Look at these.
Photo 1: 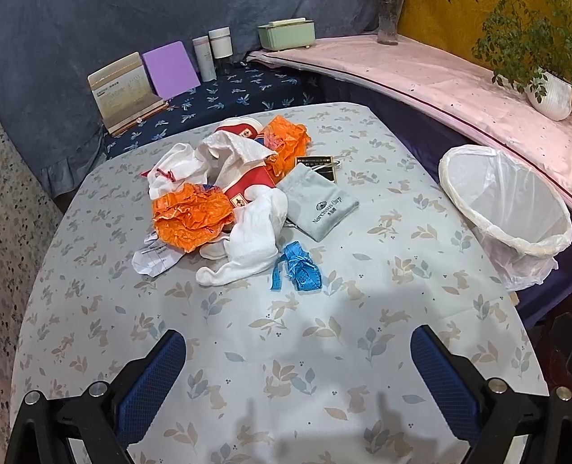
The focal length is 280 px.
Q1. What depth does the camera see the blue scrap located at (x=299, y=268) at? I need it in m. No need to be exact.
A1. Approximately 0.27 meters.

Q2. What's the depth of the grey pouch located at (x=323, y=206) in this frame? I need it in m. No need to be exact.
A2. Close to 0.32 meters.

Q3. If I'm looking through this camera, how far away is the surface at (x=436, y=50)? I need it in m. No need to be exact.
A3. I'd say 0.90 meters.

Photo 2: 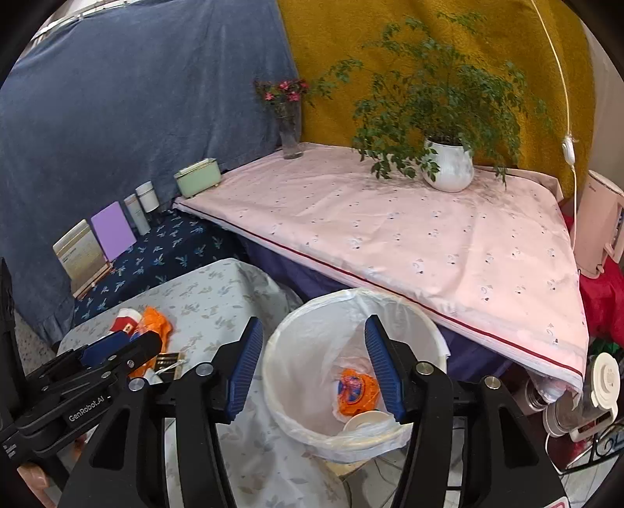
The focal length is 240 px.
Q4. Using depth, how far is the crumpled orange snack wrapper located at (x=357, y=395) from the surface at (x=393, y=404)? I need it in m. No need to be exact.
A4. Estimated: 0.43 meters.

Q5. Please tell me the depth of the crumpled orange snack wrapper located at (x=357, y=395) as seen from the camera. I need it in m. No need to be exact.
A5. It's about 0.44 meters away.

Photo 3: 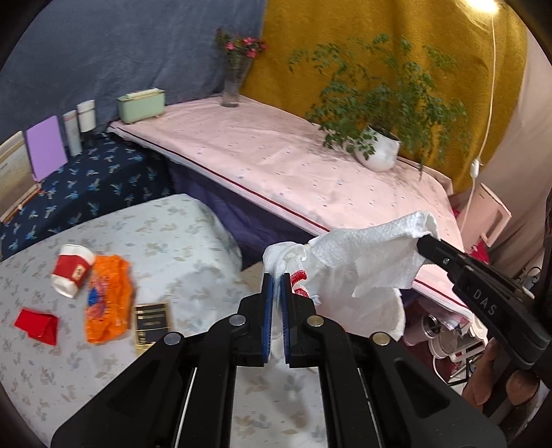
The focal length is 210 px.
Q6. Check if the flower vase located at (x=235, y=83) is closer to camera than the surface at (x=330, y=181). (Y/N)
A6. N

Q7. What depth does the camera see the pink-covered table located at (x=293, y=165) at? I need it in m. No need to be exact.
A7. 0.56 meters or so.

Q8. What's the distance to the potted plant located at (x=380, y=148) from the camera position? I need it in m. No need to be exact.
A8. Around 0.60 meters.

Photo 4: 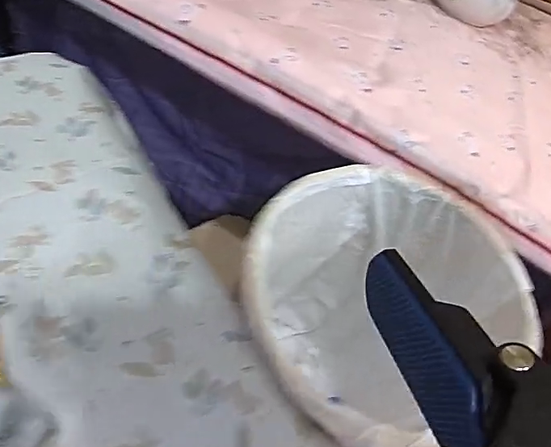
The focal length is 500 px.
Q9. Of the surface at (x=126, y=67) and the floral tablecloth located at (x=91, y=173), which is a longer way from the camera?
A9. The surface at (x=126, y=67), I'd say.

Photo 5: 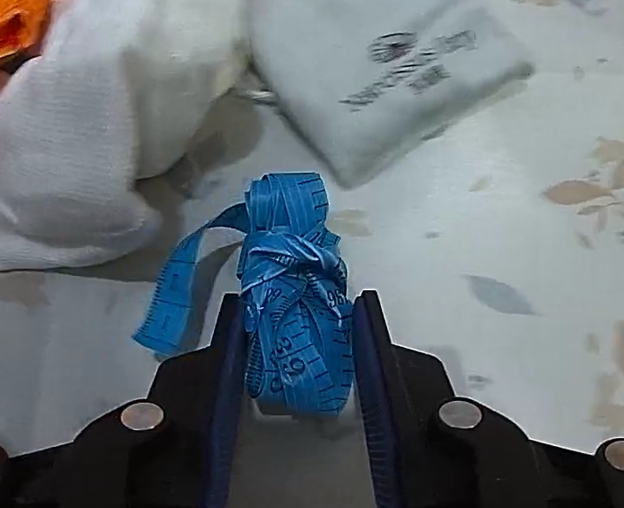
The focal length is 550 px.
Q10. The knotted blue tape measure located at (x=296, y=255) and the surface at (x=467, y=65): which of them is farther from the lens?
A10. The surface at (x=467, y=65), by depth.

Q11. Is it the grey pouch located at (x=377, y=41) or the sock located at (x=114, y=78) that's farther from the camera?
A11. The grey pouch sits farther back.

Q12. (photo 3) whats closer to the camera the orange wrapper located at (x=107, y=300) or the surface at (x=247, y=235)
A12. The orange wrapper located at (x=107, y=300), it seems.

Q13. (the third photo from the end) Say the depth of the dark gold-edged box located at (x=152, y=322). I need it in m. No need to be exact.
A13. It's about 0.23 meters away.

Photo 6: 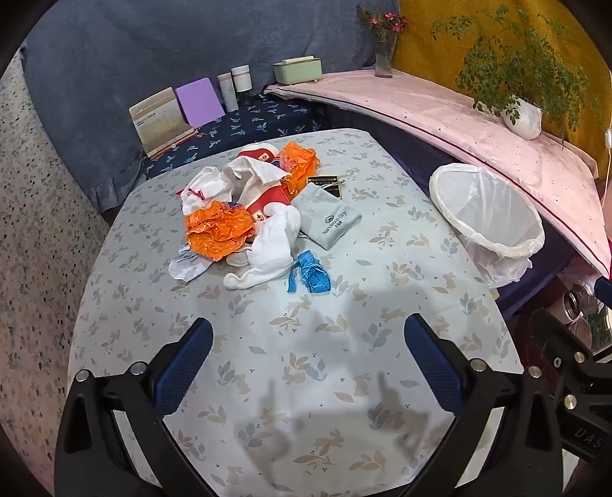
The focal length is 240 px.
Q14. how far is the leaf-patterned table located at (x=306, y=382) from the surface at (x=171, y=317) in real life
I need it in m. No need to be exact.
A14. 0.19 meters or so.

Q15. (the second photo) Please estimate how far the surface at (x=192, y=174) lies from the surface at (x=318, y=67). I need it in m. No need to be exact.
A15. Somewhere around 0.69 meters.

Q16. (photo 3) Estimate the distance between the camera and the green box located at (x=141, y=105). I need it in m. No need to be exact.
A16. Looks like 0.60 meters.

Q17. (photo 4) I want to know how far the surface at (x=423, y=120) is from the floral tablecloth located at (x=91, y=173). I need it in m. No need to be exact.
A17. Best guess: 0.31 meters.

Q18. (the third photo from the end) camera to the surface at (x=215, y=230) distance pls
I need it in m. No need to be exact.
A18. That's 0.66 meters.

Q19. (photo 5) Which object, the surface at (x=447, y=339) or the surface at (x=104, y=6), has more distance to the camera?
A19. The surface at (x=447, y=339), it's more distant.

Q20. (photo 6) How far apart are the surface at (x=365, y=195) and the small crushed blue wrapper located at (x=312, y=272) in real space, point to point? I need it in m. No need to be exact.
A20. My estimate is 0.17 meters.

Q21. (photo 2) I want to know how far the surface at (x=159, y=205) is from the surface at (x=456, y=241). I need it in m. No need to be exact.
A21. Just about 1.15 meters.

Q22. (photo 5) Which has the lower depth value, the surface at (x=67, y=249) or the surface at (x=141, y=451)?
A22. The surface at (x=141, y=451) is in front.

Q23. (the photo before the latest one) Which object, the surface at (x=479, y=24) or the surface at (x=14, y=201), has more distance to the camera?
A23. Probably the surface at (x=479, y=24).

